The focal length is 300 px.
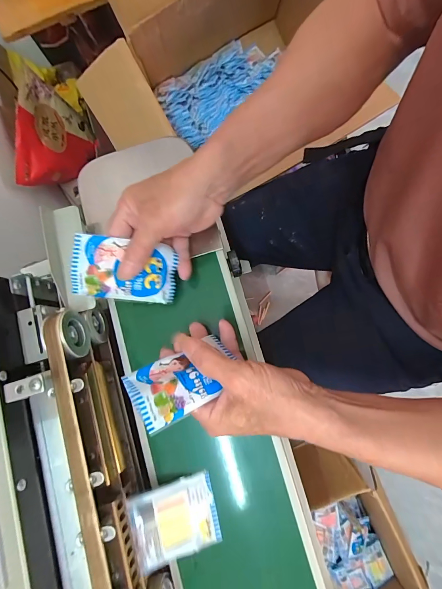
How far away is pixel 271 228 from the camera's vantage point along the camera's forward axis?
504 mm

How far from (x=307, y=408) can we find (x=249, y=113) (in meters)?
0.26

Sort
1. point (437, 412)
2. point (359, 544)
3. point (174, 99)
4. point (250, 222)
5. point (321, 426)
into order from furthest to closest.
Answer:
point (359, 544), point (174, 99), point (250, 222), point (437, 412), point (321, 426)

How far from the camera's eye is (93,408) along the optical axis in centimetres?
30.0

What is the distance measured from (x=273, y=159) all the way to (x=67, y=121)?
0.75 m

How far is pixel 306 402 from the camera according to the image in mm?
238

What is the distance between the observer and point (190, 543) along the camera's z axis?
300mm

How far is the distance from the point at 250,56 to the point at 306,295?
0.69 meters

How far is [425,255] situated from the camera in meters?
0.27

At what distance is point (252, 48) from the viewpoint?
76.8 centimetres

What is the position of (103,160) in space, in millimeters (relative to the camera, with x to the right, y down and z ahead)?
(-150, -171, 381)

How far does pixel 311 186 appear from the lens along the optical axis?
46.9cm

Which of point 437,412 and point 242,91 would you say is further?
point 242,91

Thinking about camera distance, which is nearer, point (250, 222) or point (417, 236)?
point (417, 236)

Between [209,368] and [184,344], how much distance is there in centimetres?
3.7

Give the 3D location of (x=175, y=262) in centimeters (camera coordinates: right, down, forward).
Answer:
(-4.9, -3.4, 32.2)

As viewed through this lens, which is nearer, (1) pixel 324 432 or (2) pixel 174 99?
(1) pixel 324 432

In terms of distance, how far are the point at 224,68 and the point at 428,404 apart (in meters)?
0.82

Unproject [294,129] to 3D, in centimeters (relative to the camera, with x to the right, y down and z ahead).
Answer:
(7.1, -16.0, 28.8)

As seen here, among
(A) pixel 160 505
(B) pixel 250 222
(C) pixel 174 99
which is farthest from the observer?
(C) pixel 174 99

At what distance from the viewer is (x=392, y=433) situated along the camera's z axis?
24.0 centimetres

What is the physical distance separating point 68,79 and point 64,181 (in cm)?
31.8

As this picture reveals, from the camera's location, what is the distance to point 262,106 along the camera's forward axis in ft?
0.89
